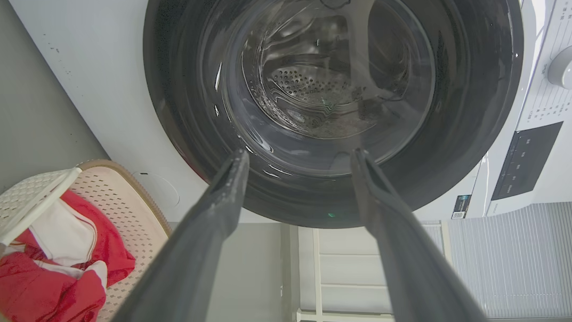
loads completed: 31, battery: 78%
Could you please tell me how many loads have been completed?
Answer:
31 loads
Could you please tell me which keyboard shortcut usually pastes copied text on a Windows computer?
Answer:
Ctrl+V
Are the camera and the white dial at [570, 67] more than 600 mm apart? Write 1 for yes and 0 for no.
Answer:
0
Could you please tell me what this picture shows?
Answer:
It shows a front-loading washing machine seen past two gripper fingers, with a basket of red and white fabric beside it.
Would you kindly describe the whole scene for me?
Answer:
A white front-loading washing machine with a dark round door fills much of the view, and its metal drum is visible through the glass. A light-coloured perforated basket holding red and white fabric is at the lower left, and two dark gripper fingers reach in from the bottom. The machine appears turned on its side in the picture, with its dial and dark panel at the right.
